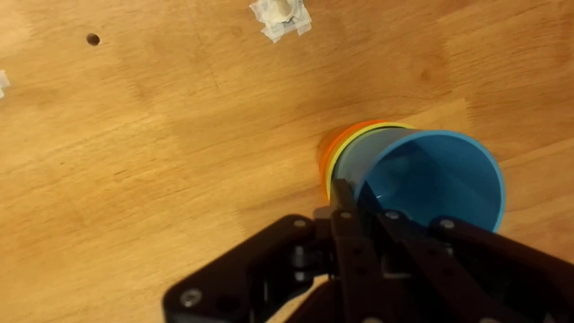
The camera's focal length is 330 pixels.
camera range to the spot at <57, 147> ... 283 millimeters
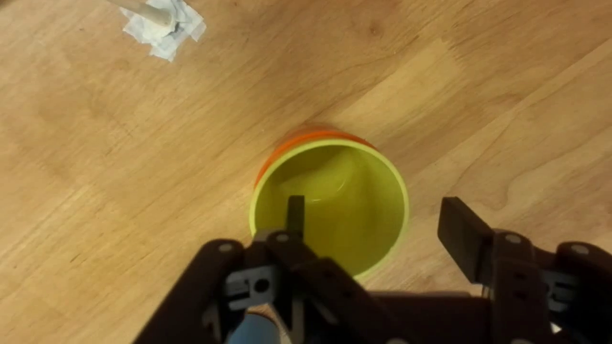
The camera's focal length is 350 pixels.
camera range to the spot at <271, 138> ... 261 millimeters
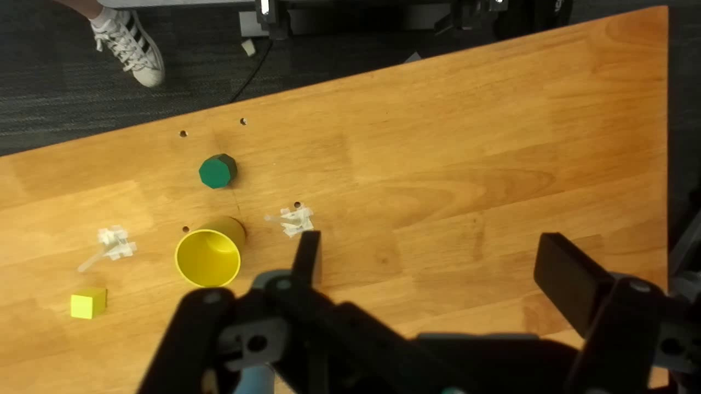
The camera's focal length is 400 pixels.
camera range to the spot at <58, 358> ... 610 millimeters
